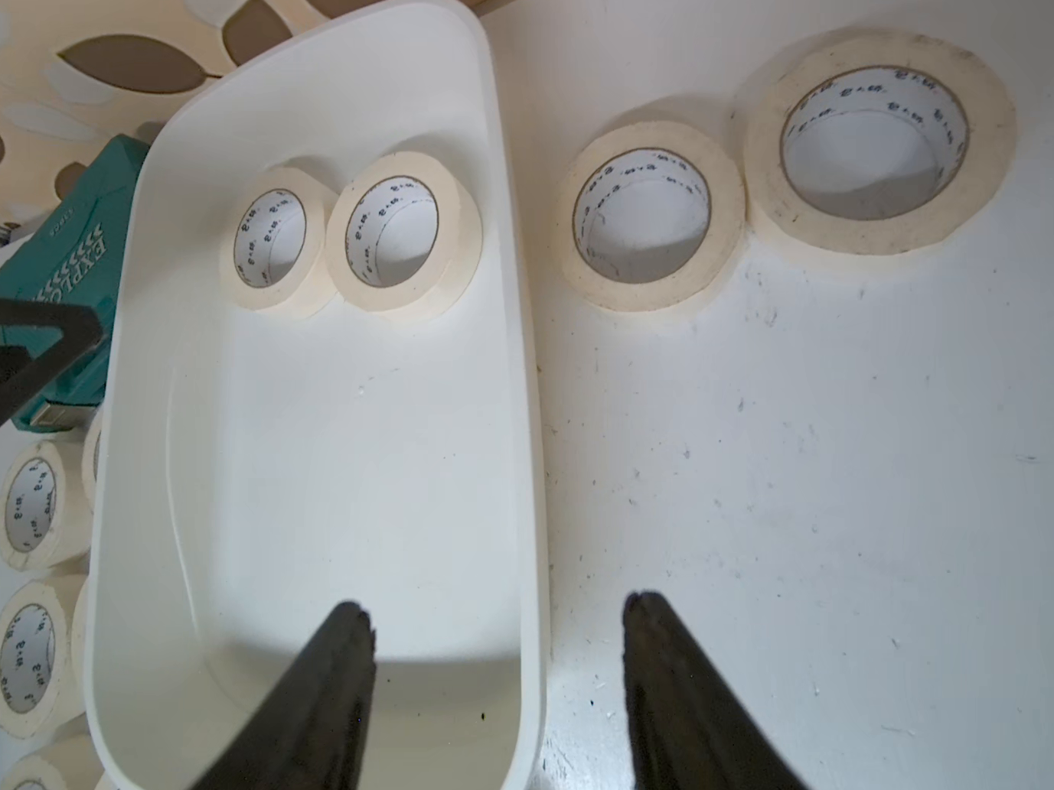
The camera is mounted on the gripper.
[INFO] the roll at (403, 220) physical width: 115 mm
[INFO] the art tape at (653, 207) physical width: 107 mm
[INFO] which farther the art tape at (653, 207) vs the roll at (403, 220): The roll
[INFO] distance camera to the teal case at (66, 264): 505 mm
